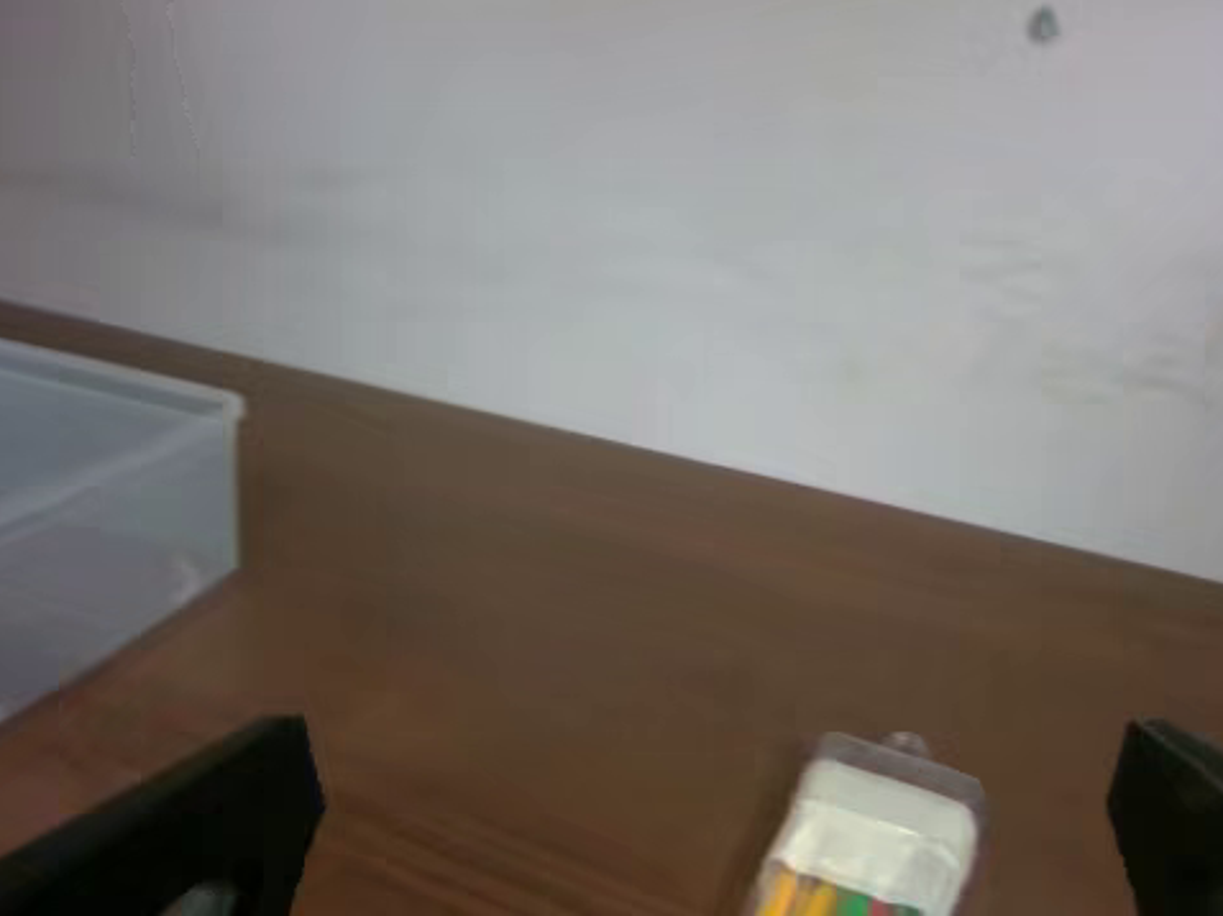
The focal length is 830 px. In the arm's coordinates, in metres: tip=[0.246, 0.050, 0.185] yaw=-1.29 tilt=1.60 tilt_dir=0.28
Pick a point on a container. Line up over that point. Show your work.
Container: pixel (39, 536)
Spot straight below the gripper: below the image
Gap right in the image ≈ -0.249 m
Gap up in the image ≈ 0.210 m
Image right, in the arm's axes = (cos(yaw), sin(yaw)) = (cos(-1.29), sin(-1.29)) = (0.277, -0.961)
Image up, in the arm's axes = (-sin(yaw), cos(yaw)) = (0.961, 0.277)
Move = gap right × image right + gap up × image up = -0.249 × (0.277, -0.961) + 0.210 × (0.961, 0.277) = (0.133, 0.297) m
New position = tip + move = (0.246, 0.050) + (0.133, 0.297) = (0.379, 0.347) m
Distance to move = √(0.133² + 0.297²) = 0.325 m
Lined up already (within 0.02 m)? 0.325 ≥ 0.02, so no
